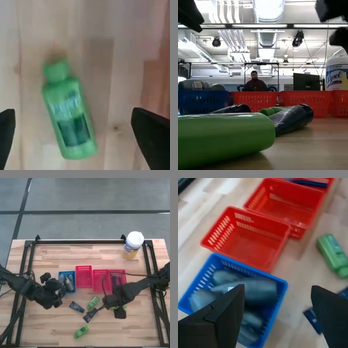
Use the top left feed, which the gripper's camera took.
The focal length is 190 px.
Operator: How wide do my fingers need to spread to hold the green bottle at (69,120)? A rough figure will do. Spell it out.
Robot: Three centimetres
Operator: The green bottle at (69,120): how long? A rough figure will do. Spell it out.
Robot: Ten centimetres
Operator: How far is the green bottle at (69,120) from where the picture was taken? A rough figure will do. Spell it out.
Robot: Eighteen centimetres
